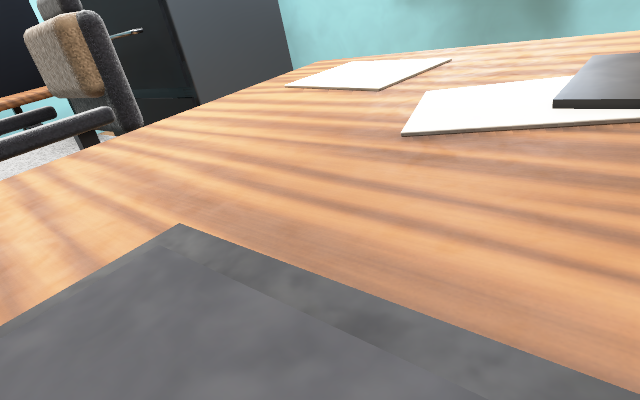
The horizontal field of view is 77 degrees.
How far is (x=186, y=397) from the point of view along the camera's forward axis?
14.4cm

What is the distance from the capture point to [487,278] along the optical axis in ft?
0.67

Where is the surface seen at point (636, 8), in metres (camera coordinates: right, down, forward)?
(2.197, -1.329, 2.774)

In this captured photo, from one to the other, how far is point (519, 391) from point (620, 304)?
0.08 metres

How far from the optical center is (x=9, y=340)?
0.641 ft

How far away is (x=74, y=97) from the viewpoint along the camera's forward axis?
163.8 centimetres

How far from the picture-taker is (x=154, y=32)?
1.74m

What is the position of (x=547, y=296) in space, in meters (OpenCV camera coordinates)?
(0.106, 0.045, 0.186)

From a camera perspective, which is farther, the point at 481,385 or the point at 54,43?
the point at 54,43

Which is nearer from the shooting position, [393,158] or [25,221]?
[393,158]

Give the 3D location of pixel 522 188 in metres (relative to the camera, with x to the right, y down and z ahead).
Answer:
(0.140, -0.008, 0.275)

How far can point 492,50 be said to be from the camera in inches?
28.32

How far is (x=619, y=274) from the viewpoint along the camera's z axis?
0.619 ft

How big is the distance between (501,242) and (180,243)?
20.0 centimetres

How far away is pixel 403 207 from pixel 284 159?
17.8cm

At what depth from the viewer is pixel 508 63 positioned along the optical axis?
1.991ft

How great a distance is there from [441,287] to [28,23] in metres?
3.25

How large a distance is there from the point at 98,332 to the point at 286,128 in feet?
1.26

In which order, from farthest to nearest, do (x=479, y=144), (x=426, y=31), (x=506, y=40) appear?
(x=426, y=31), (x=506, y=40), (x=479, y=144)

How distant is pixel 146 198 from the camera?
405 millimetres

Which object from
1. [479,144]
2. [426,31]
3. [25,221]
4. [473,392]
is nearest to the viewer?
[473,392]

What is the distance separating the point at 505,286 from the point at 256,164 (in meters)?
0.29

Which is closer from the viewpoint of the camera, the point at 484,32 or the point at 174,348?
the point at 174,348
